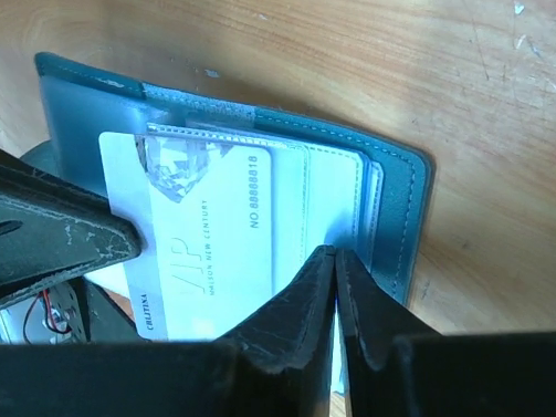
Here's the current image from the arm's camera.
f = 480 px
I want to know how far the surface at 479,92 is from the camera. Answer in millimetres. Around 103 millimetres
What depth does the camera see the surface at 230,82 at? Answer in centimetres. Around 17.3 centimetres
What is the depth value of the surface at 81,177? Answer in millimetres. Around 188 millimetres
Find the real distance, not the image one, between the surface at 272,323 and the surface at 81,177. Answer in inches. Around 5.0 inches
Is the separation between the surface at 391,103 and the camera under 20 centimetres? Yes
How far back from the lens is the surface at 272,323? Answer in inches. Around 3.4 inches
